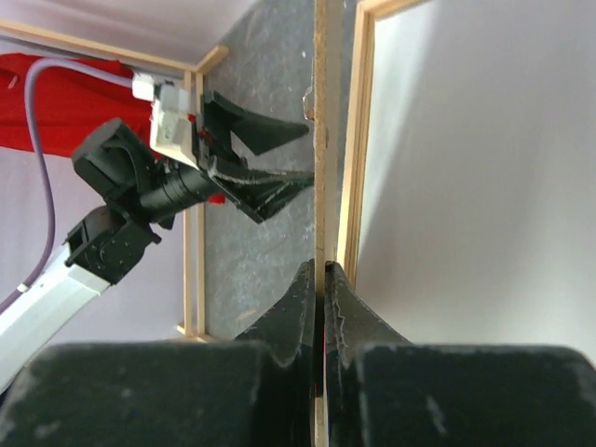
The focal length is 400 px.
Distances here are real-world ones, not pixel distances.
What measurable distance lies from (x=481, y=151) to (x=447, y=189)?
0.047m

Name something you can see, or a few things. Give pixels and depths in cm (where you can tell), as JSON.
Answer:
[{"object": "frame rail", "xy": [354, 140], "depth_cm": 46.5}, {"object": "board", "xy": [321, 140]}]

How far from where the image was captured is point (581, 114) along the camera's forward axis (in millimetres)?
274

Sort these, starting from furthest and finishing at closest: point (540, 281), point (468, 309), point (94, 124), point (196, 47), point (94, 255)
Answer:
point (196, 47) → point (94, 124) → point (94, 255) → point (468, 309) → point (540, 281)

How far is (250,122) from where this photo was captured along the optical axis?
469mm

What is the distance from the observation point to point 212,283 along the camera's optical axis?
86.6cm

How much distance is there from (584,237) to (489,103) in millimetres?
136

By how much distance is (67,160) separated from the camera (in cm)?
86.6

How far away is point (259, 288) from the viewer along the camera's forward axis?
27.09 inches

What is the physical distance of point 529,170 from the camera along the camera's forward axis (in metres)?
0.306

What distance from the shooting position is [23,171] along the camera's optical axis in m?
0.826

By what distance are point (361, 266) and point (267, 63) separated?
1.294 ft

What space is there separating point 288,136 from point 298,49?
0.606 ft

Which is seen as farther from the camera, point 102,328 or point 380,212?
point 102,328

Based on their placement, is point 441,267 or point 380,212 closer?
point 441,267

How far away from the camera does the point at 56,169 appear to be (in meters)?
0.856

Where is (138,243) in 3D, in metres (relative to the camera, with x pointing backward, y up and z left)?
(-0.459, -0.022, 0.176)

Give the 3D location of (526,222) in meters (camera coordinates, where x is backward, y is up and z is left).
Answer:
(-0.307, 0.001, -0.182)
